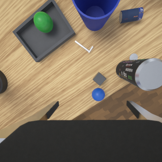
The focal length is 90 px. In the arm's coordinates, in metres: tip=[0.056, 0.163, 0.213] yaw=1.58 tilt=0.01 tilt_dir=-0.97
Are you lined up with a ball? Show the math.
Ball: at (98, 94)
Going straight down, the gripper lands at: (92, 81)
Gap right in the picture: about 0.016 m
Gap up in the picture: about -0.031 m
Picture right, in the arm's axes = (cos(yaw), sin(yaw)) = (cos(1.58), sin(1.58)) = (-0.009, 1.000)
Picture up, in the arm's axes = (-sin(yaw), cos(yaw)) = (-1.000, -0.009)
Move = gap right * picture right + gap up * picture up = 0.016 * (-0.009, 1.000) + (-0.031) * (-1.000, -0.009) = (0.031, 0.016) m
Goal = tip + move = (0.056, 0.163) + (0.031, 0.016) = (0.087, 0.179) m
Distance to move = sqrt(0.031^2 + 0.016^2) = 0.035 m
Lined up (within 0.02 m)? 0.035 >= 0.02, so no
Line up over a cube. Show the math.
Cube: at (99, 78)
Going straight down, the gripper lands at: (92, 81)
Gap right in the picture: about 0.019 m
Gap up in the picture: about 0.011 m
Picture right, in the arm's axes = (cos(yaw), sin(yaw)) = (cos(1.58), sin(1.58)) = (-0.009, 1.000)
Picture up, in the arm's axes = (-sin(yaw), cos(yaw)) = (-1.000, -0.009)
Move = gap right * picture right + gap up * picture up = 0.019 * (-0.009, 1.000) + 0.011 * (-1.000, -0.009) = (-0.011, 0.019) m
Goal = tip + move = (0.056, 0.163) + (-0.011, 0.019) = (0.045, 0.182) m
Distance to move = sqrt((-0.011)^2 + 0.019^2) = 0.022 m
Already lined up (within 0.02 m)? 0.022 >= 0.02, so no
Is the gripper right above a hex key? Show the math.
Hex key: at (84, 47)
Going straight down, the gripper lands at: (92, 81)
Gap right in the picture: about -0.022 m
Gap up in the picture: about 0.096 m
Picture right, in the arm's axes = (cos(yaw), sin(yaw)) = (cos(1.58), sin(1.58)) = (-0.009, 1.000)
Picture up, in the arm's axes = (-sin(yaw), cos(yaw)) = (-1.000, -0.009)
Move = gap right * picture right + gap up * picture up = -0.022 * (-0.009, 1.000) + 0.096 * (-1.000, -0.009) = (-0.096, -0.023) m
Goal = tip + move = (0.056, 0.163) + (-0.096, -0.023) = (-0.040, 0.140) m
Distance to move = sqrt((-0.096)^2 + (-0.023)^2) = 0.099 m
Lined up (within 0.02 m)? 0.099 >= 0.02, so no
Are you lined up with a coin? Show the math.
Coin: at (133, 56)
Going straight down, the gripper lands at: (92, 81)
Gap right in the picture: about 0.119 m
Gap up in the picture: about 0.069 m
Picture right, in the arm's axes = (cos(yaw), sin(yaw)) = (cos(1.58), sin(1.58)) = (-0.009, 1.000)
Picture up, in the arm's axes = (-sin(yaw), cos(yaw)) = (-1.000, -0.009)
Move = gap right * picture right + gap up * picture up = 0.119 * (-0.009, 1.000) + 0.069 * (-1.000, -0.009) = (-0.070, 0.118) m
Goal = tip + move = (0.056, 0.163) + (-0.070, 0.118) = (-0.014, 0.281) m
Distance to move = sqrt((-0.070)^2 + 0.118^2) = 0.137 m
Lined up (within 0.02 m)? 0.137 >= 0.02, so no
